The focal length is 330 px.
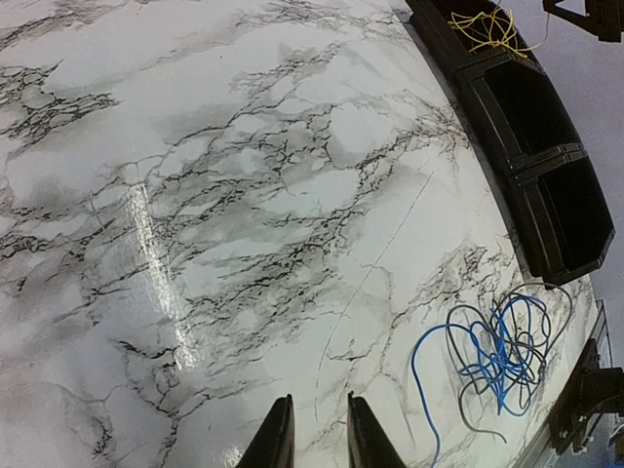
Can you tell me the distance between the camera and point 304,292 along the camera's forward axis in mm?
182

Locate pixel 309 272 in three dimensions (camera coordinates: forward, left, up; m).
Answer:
(0.187, 0.005, -0.018)

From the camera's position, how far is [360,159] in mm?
228

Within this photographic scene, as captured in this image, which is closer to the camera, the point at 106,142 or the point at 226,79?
the point at 106,142

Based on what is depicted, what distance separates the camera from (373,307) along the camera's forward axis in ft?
0.658

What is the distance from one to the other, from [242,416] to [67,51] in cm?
24.5

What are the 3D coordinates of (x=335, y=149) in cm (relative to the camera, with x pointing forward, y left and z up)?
(22.0, -1.2, 6.2)

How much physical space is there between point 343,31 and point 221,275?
249mm

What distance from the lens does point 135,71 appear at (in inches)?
6.53

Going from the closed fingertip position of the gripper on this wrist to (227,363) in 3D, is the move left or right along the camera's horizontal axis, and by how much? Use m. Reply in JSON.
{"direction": "left", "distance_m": 0.046}

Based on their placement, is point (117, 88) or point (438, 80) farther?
point (438, 80)

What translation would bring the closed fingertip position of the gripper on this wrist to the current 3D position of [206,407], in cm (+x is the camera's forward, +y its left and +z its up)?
(4.8, 5.6, -2.8)

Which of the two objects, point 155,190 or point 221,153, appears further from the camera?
point 221,153

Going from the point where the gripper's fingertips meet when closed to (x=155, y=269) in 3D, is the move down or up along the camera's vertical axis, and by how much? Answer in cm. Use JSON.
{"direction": "up", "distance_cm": 3.9}

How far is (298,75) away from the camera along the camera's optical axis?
0.224 meters

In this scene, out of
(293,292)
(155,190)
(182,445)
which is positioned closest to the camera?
(182,445)

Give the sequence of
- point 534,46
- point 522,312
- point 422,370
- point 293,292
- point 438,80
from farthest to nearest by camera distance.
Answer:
point 534,46 > point 438,80 > point 522,312 > point 422,370 > point 293,292

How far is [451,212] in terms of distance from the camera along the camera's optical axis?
0.859 ft

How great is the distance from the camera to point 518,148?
27.6cm

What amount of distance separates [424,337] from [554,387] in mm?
239

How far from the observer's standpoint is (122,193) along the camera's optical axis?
0.488ft

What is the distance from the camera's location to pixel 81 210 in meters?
0.136

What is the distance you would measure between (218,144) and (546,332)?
1.219 feet

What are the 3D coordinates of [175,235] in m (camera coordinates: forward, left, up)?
(0.157, 0.072, 0.003)

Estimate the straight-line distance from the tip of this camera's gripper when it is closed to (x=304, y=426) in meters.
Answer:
0.083

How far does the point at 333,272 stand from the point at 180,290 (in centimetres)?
8.8

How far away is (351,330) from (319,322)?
0.072ft
